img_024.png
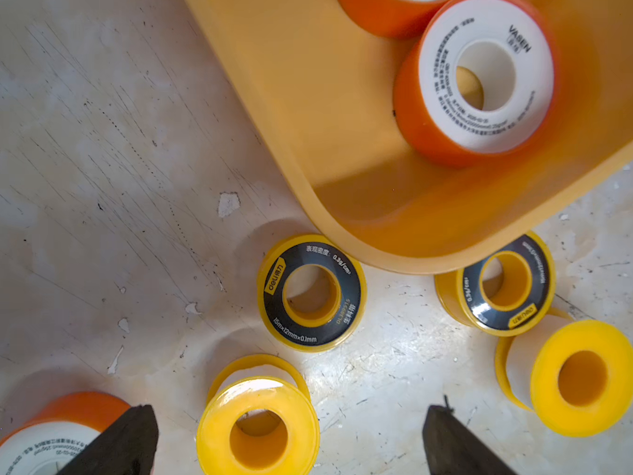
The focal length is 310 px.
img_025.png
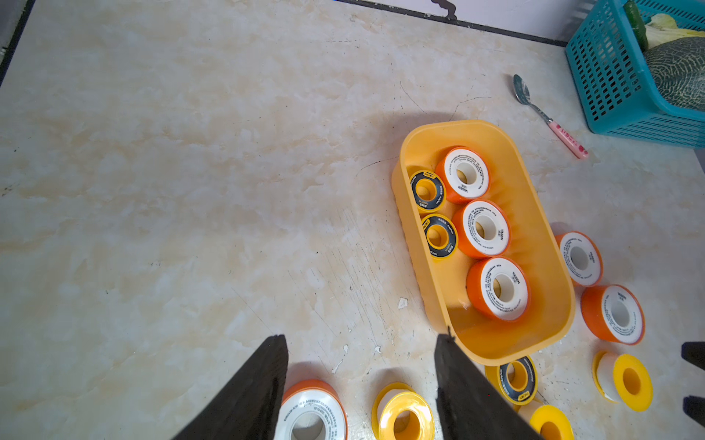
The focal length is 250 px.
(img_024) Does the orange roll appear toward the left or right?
left
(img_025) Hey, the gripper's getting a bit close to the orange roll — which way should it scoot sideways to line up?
right
